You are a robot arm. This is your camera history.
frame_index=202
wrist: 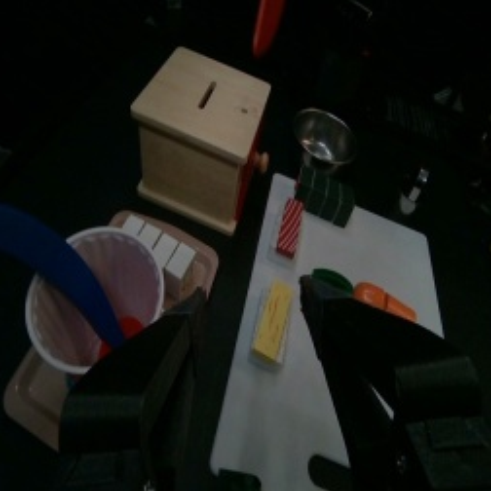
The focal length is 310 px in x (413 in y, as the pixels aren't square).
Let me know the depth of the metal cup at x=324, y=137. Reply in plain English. The metal cup at x=324, y=137 appears at a camera distance of 57.6 centimeters.
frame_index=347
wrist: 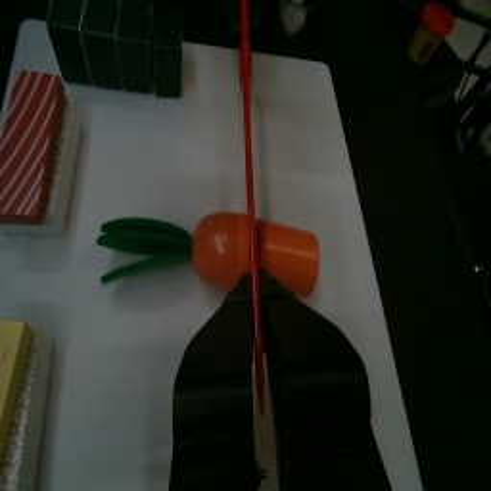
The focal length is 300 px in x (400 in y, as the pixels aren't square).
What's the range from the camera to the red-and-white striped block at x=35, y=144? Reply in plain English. The estimated depth of the red-and-white striped block at x=35, y=144 from the camera is 16.6 centimeters.
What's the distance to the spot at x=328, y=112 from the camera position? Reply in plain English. As far as I can tell, the spot at x=328, y=112 is 26.6 centimeters from the camera.
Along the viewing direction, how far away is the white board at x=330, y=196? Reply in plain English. The white board at x=330, y=196 sits 24.0 centimeters from the camera.
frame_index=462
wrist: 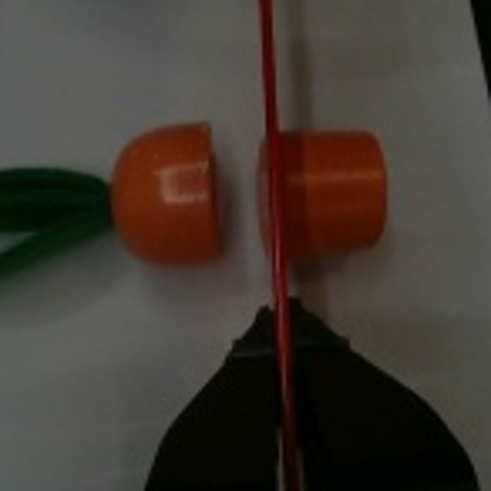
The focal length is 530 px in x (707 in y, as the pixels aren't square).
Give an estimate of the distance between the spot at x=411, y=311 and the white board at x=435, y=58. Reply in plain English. A string stretched from the spot at x=411, y=311 to the white board at x=435, y=58 would measure 8.7 centimeters.
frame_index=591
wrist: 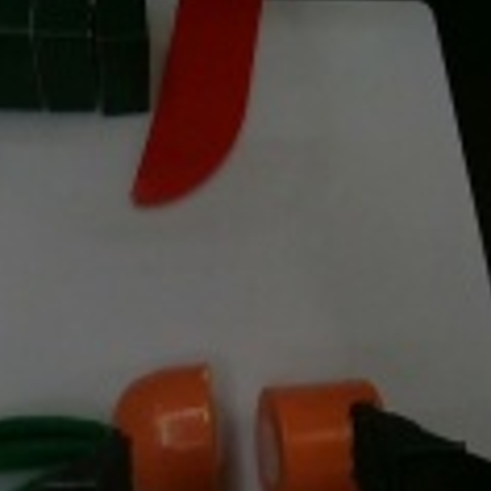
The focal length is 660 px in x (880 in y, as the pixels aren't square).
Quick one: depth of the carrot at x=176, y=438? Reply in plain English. The distance between the camera and the carrot at x=176, y=438 comes out to 20.9 centimeters.
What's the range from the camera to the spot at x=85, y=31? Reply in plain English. The distance between the lens and the spot at x=85, y=31 is 25.9 centimeters.
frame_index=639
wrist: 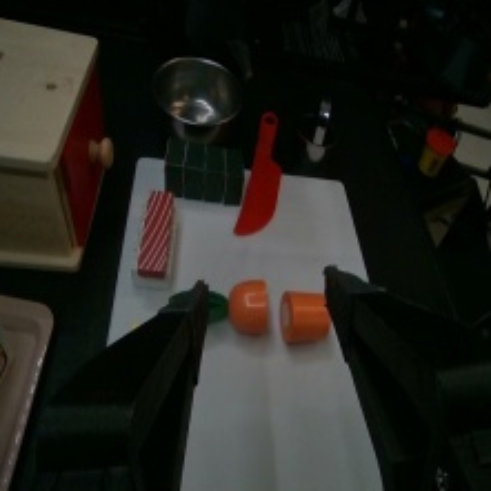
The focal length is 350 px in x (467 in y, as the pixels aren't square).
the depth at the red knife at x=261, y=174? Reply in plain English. The camera sees the red knife at x=261, y=174 at a depth of 45.1 centimeters.
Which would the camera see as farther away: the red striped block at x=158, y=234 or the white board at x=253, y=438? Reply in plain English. Measured from the camera, the farther of the red striped block at x=158, y=234 and the white board at x=253, y=438 is the red striped block.
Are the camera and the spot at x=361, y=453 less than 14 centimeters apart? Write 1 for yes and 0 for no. 0
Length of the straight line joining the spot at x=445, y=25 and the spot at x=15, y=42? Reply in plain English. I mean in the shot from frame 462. The spot at x=445, y=25 and the spot at x=15, y=42 sit about 18.2 centimeters from each other.
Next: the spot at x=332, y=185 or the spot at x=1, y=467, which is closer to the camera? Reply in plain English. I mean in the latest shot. Comparing how far the spot at x=332, y=185 and the spot at x=1, y=467 are from the camera, the nearer is the spot at x=1, y=467.
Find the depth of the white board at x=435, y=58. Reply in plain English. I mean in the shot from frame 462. The camera depth at the white board at x=435, y=58 is 23.1 centimeters.
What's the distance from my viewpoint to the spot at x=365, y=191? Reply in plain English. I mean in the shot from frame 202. Seen from the camera, the spot at x=365, y=191 lies at a depth of 53.9 centimeters.
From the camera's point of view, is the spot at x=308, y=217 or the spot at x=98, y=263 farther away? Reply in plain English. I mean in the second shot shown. Of the spot at x=98, y=263 and the spot at x=308, y=217, the one sitting further away is the spot at x=308, y=217.
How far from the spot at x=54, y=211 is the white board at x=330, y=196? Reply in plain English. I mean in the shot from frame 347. The white board at x=330, y=196 and the spot at x=54, y=211 sit about 19.2 centimeters from each other.
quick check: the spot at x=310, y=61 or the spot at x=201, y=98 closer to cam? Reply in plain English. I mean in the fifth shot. Between the spot at x=201, y=98 and the spot at x=310, y=61, the nearer to the camera turns out to be the spot at x=201, y=98.
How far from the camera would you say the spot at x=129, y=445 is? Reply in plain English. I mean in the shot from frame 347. As far as I can tell, the spot at x=129, y=445 is 16.2 centimeters from the camera.
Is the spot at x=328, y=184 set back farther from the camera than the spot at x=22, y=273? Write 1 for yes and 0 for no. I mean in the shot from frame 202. 1
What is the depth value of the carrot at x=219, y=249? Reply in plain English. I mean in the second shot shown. The distance from the camera to the carrot at x=219, y=249 is 16.5 centimeters.
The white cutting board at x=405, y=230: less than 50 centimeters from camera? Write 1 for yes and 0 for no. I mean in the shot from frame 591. 1
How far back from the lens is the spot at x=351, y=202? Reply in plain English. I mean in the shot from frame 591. The spot at x=351, y=202 sits 29.4 centimeters from the camera.
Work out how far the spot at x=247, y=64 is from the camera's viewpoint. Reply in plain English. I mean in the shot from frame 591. The camera sees the spot at x=247, y=64 at a depth of 31.2 centimeters.
